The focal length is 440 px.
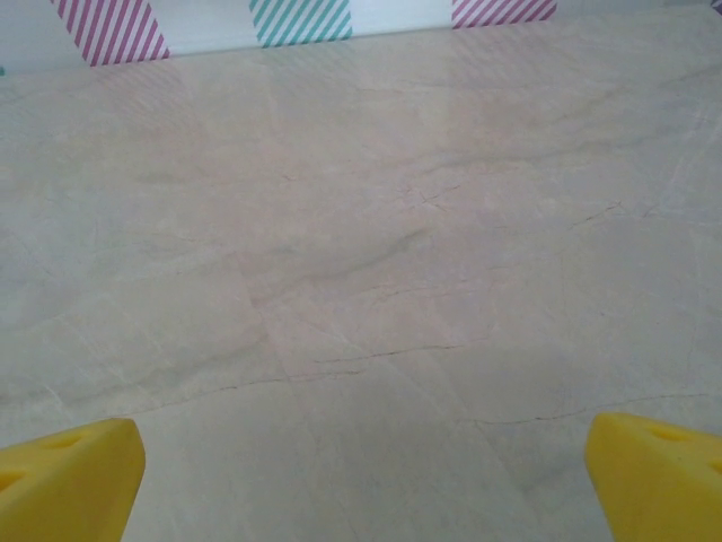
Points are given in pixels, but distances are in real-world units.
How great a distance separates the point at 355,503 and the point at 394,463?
1.9 cm

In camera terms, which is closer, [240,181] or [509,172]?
[509,172]

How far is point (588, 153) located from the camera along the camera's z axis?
25.6 centimetres

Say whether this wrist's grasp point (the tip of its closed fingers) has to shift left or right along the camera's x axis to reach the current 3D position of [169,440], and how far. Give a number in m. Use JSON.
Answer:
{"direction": "left", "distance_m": 0.075}

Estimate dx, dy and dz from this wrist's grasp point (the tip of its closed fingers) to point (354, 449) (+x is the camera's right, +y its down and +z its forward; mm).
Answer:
(-2, 31, 71)

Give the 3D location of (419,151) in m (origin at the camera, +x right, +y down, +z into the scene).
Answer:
(0.039, -0.075, 0.276)

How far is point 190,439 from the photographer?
0.569 feet

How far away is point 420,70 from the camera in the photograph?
1.119 ft

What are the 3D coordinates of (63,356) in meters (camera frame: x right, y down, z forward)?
(-0.137, 0.039, 0.207)

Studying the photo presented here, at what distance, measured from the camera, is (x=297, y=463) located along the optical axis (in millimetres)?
163

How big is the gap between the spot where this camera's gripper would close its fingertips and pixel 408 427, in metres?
0.080

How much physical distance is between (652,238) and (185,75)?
0.375 metres

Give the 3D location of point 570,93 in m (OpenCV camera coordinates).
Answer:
(0.145, -0.121, 0.297)

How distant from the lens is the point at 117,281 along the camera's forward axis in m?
0.234

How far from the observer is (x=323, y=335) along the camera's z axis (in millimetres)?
198

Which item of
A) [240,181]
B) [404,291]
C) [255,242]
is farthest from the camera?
[240,181]

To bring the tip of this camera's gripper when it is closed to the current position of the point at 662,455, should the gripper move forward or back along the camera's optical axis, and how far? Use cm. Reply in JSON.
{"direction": "back", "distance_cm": 2.1}

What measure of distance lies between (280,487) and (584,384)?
12.1 centimetres

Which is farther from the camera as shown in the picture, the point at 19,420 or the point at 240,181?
the point at 240,181

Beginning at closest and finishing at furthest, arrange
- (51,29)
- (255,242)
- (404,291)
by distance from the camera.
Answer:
(404,291) → (255,242) → (51,29)

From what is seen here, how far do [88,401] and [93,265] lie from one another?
86 mm

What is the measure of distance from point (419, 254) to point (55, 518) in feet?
0.583

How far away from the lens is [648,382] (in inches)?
6.57

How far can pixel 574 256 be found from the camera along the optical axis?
8.22 inches

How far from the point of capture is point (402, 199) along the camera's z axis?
9.81 inches

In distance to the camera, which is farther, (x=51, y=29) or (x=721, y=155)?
(x=51, y=29)

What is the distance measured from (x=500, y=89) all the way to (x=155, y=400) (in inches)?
11.40
